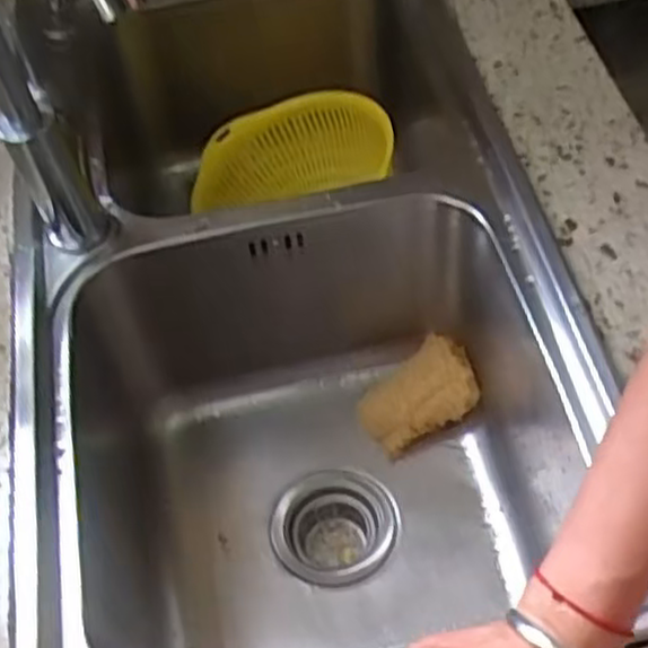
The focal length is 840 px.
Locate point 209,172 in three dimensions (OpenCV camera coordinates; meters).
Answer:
(-0.120, -0.155, 0.926)

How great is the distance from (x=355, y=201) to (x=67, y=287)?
23.5cm

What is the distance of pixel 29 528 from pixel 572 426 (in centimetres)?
36.6

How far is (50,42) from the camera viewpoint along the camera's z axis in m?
0.841

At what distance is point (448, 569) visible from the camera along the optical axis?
2.267ft

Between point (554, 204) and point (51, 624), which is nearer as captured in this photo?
point (51, 624)

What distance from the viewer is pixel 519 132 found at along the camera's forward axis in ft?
2.359

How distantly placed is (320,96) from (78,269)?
355 mm

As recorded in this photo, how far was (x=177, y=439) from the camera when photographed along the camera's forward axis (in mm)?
782

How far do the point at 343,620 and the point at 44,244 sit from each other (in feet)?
1.269

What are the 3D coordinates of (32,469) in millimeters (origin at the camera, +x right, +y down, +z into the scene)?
(-194, 97, 557)

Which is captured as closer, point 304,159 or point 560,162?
point 560,162

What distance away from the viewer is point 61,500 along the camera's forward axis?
54.8cm

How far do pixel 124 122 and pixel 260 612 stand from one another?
1.796 ft

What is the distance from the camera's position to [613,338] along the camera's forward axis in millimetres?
580

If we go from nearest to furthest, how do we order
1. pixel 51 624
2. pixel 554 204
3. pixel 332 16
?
pixel 51 624 → pixel 554 204 → pixel 332 16

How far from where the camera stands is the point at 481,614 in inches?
25.97

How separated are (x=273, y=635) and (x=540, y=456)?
262 mm

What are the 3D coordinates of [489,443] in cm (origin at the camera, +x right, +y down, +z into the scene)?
(15.2, 11.0, 76.1)

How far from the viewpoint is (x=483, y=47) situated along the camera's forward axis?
0.786m

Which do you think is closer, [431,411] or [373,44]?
[431,411]

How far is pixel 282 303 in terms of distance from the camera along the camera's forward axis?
756mm

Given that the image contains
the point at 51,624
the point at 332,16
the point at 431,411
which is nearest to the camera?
the point at 51,624
